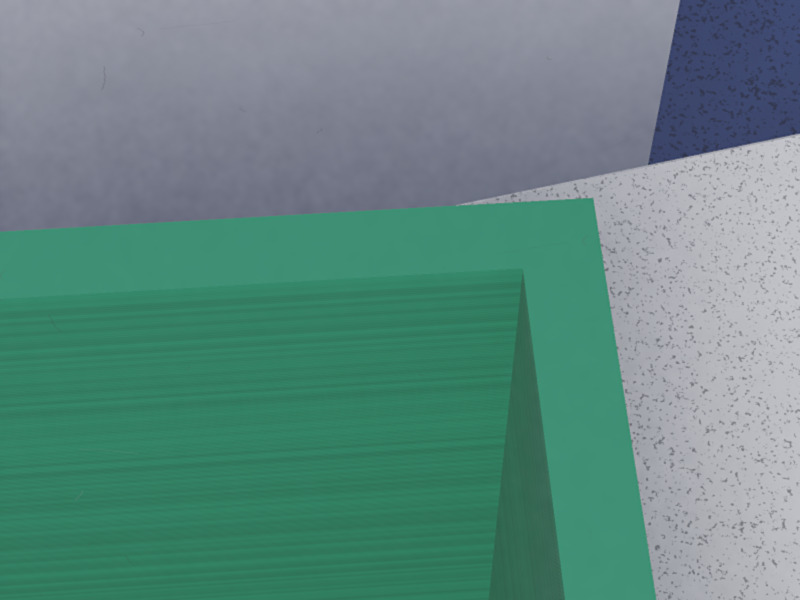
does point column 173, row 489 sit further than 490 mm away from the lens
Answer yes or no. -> no
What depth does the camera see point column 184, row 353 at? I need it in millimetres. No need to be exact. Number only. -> 304
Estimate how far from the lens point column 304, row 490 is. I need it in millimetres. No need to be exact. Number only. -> 351
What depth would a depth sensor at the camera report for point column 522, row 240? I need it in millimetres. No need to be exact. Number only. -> 291
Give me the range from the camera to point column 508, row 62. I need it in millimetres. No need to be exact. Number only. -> 983
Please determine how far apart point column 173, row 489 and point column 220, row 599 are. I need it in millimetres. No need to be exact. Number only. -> 56
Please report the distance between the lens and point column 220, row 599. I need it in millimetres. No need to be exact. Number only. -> 394
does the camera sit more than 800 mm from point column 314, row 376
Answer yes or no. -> no
